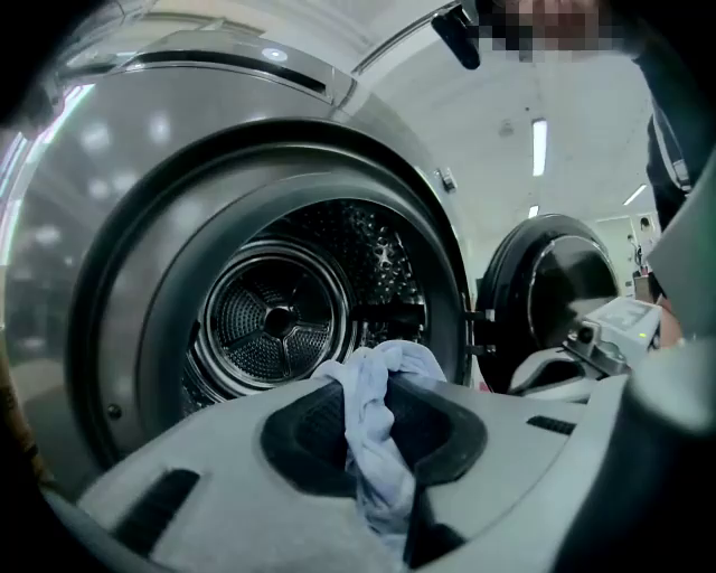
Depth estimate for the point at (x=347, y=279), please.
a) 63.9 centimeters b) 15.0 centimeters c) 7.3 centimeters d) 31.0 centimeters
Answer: a) 63.9 centimeters
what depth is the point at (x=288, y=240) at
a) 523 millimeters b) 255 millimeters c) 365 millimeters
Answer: a) 523 millimeters
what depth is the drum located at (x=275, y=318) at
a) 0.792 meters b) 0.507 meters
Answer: b) 0.507 meters
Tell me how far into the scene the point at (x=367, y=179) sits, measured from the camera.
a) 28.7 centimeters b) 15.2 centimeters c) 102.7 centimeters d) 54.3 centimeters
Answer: b) 15.2 centimeters
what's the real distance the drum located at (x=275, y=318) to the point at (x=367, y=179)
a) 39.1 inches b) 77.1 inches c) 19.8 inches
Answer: c) 19.8 inches
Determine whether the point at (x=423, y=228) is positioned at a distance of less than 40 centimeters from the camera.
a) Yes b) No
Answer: a) Yes
